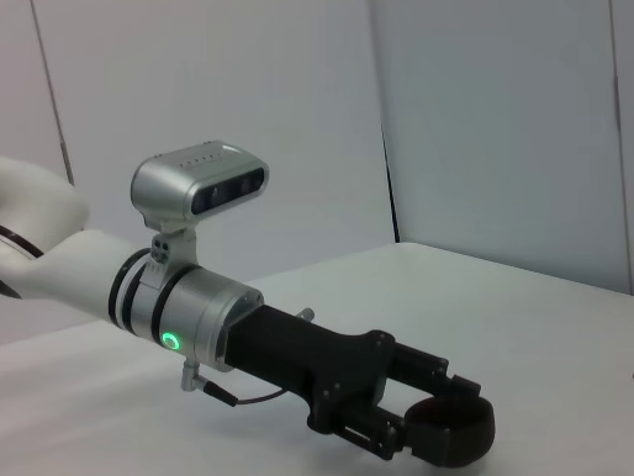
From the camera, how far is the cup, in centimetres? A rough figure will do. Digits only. 40
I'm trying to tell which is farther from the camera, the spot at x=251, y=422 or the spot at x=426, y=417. spot at x=251, y=422
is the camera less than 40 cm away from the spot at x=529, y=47 No
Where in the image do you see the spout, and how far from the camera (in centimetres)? Not visible
